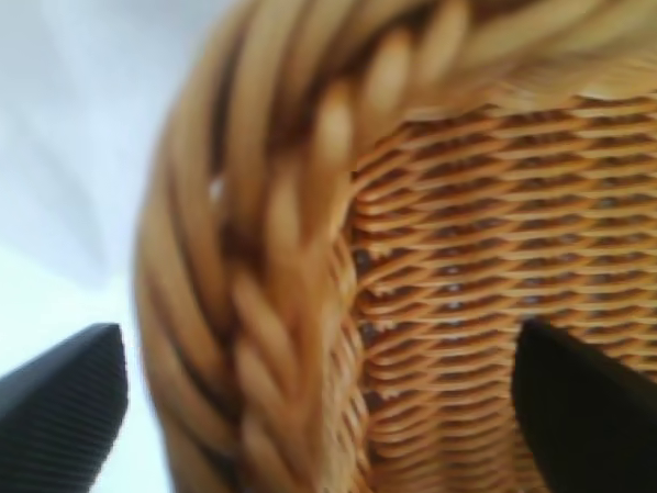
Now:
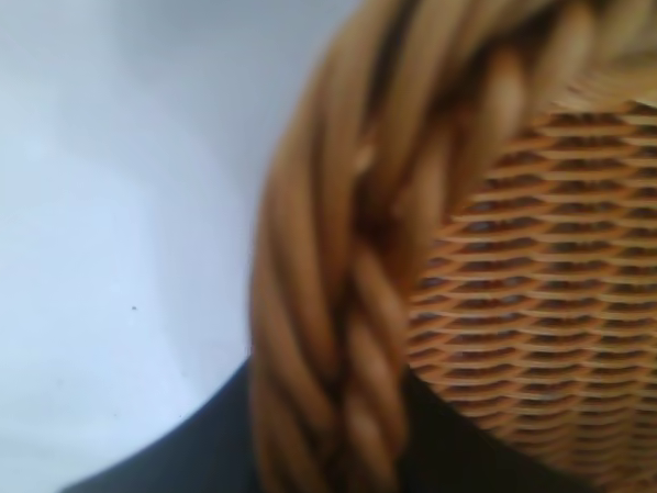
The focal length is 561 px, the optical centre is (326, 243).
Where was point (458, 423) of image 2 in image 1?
on the gripper
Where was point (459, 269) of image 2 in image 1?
[432, 275]
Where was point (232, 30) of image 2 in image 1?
[190, 42]
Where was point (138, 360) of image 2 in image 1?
hidden
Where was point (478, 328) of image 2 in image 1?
[451, 331]
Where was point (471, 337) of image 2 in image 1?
[445, 340]
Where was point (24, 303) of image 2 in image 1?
out of view
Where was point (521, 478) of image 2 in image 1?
on the gripper
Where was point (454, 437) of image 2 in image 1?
on the gripper
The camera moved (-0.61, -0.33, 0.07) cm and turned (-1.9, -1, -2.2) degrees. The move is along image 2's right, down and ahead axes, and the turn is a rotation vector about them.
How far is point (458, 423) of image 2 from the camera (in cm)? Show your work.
Same point in image 1: it moves with the camera, so can't triangulate
Depth ≈ 7.8 cm
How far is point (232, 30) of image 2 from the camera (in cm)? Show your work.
Same point in image 1: (190, 42)
Lens distortion: small
Corrected for the turn = (190, 42) rotated by (1.9, 1, 2.2) degrees = (207, 17)
Parallax in x = 207 − 232 = -25 px
Pixels from centre = 207 − 326 = -119 px
Depth = (focal length × move right − pixels from centre × move ahead) / parallax = (561 × (-0.61) − (-119) × 0.07) / (-25) = (-342.21 − (-8.33)) / (-25) = -333.88 / (-25) = 13.4 cm
